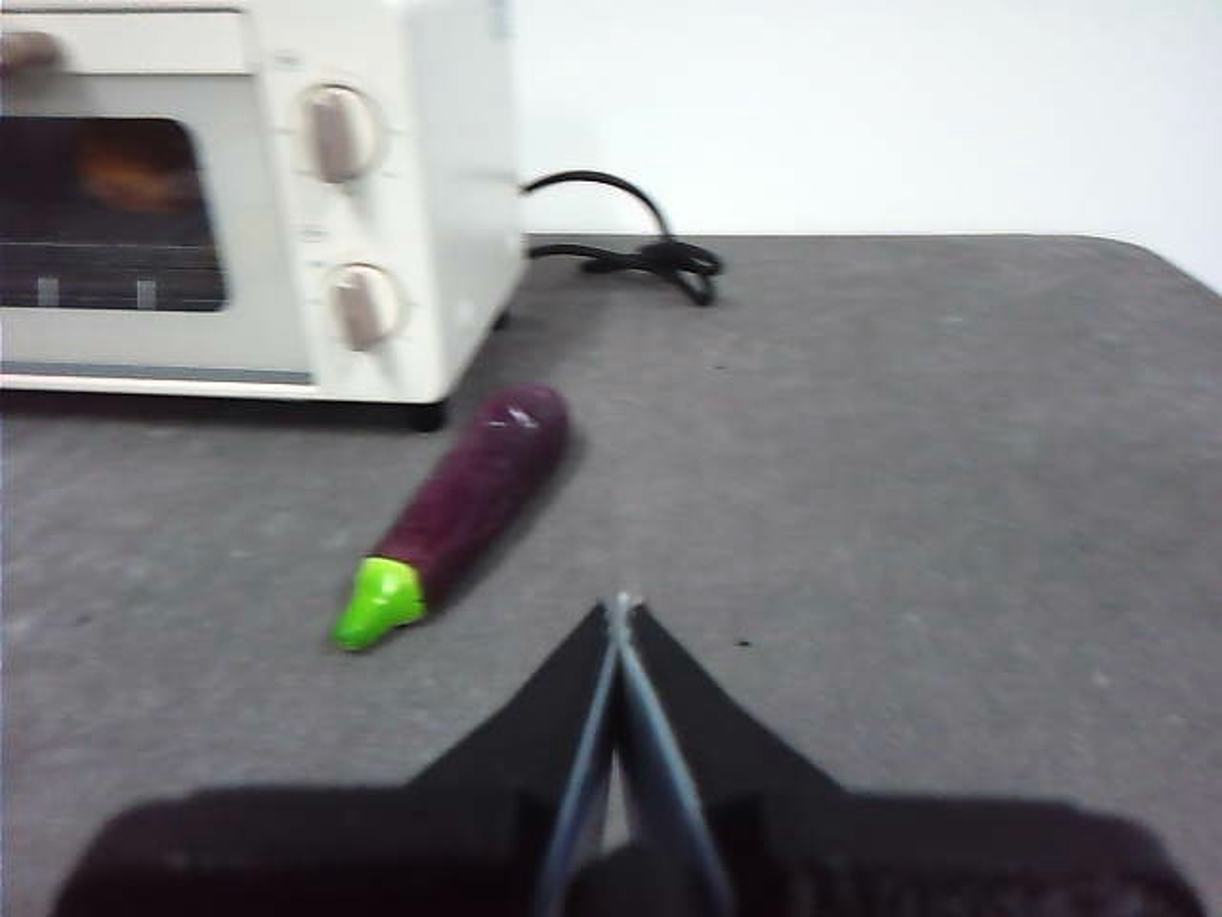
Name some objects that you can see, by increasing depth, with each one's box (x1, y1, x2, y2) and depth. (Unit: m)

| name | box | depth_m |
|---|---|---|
| purple eggplant | [332, 384, 569, 650] | 0.374 |
| white toaster oven | [0, 0, 523, 403] | 0.375 |

